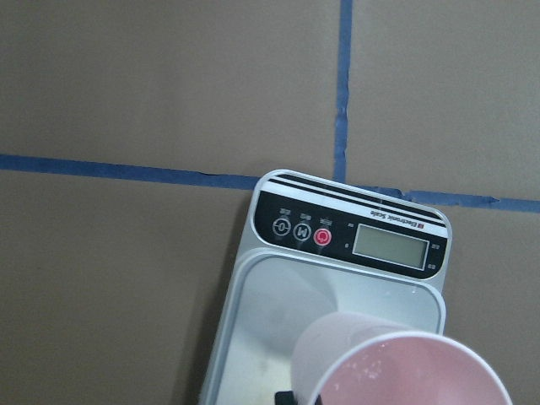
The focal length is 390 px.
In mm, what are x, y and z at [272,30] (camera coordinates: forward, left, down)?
(292, -2, -130)

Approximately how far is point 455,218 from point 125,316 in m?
0.255

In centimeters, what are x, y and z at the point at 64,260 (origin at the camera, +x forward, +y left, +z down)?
(25.8, 13.6, 3.7)

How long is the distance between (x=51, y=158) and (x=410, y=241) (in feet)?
0.826

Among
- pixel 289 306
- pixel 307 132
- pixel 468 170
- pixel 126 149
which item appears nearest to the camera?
pixel 289 306

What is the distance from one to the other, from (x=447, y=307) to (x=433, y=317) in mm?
49

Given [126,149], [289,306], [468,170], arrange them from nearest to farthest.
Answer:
[289,306], [126,149], [468,170]

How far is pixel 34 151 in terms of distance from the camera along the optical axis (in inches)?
10.23

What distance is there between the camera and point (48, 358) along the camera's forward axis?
253 millimetres

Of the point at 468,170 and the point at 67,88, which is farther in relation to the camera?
the point at 468,170

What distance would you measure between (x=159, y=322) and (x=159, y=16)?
0.215m

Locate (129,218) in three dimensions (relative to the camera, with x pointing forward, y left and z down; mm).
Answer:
(267, 96, 9)

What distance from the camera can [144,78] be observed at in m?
0.275

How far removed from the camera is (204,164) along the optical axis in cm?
27.8

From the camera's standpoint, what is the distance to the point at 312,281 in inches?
9.91

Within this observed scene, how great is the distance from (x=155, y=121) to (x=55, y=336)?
0.157m

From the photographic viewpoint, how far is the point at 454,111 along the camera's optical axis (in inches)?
12.37

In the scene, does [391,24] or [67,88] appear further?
[391,24]

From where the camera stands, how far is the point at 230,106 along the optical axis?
28.3 cm

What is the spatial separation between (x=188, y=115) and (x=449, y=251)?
21.0 cm

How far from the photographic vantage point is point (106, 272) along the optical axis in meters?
0.262

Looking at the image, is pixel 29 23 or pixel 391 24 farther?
pixel 391 24

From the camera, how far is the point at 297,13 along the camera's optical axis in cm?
29.6
